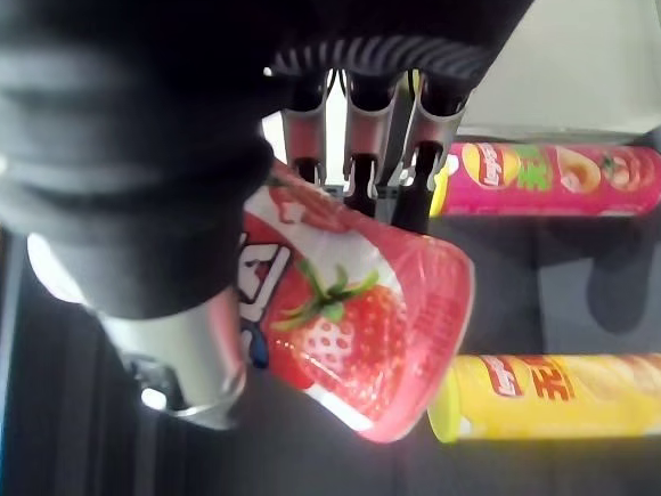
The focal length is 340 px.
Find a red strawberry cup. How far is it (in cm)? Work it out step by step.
Pixel: (355, 302)
Edges: (299, 389), (376, 222)
Size in pixels = sqrt((376 - 299)**2 + (389 - 222)**2) = 184 px
Physical size ~ 5.0 cm
Depth = focal length * physical size / size in pixels = 340 * 5.0 / 184 = 9.2 cm
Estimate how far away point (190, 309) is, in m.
0.064
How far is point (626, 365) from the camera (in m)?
0.272
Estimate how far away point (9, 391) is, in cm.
17.3
